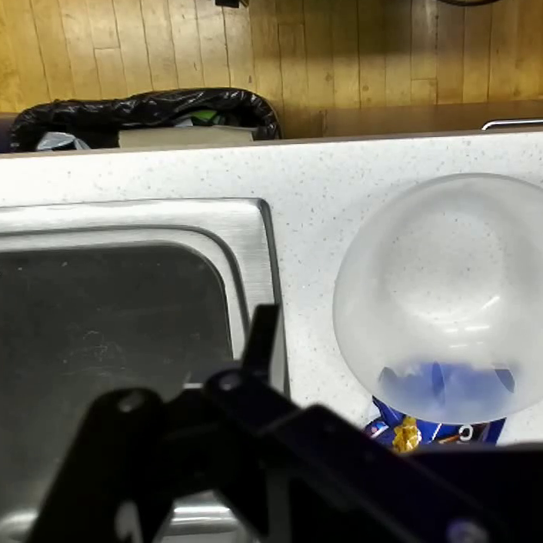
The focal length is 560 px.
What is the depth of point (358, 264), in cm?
44.7
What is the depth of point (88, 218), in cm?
45.4
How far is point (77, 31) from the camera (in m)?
1.204
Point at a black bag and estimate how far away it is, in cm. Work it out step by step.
Position in the image: (88, 118)
Opposite edges: (12, 125), (274, 112)
Span in pixels = √((274 - 12)² + (125 - 112)²) = 262 px
True span ≈ 37.0 cm
Distance from the camera = focal length × true span / span in pixels = 560 × 37.0 / 262 = 79.1 cm
